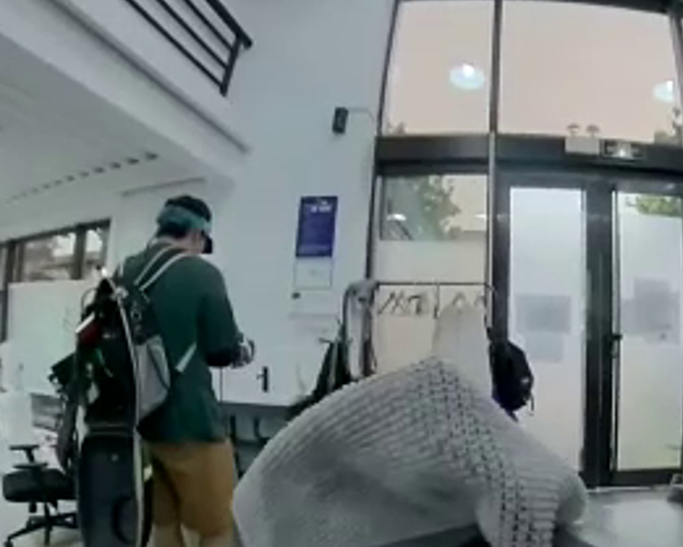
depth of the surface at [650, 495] ~1.94 metres
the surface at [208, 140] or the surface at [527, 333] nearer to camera the surface at [527, 333]
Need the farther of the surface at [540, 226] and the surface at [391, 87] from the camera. the surface at [391, 87]
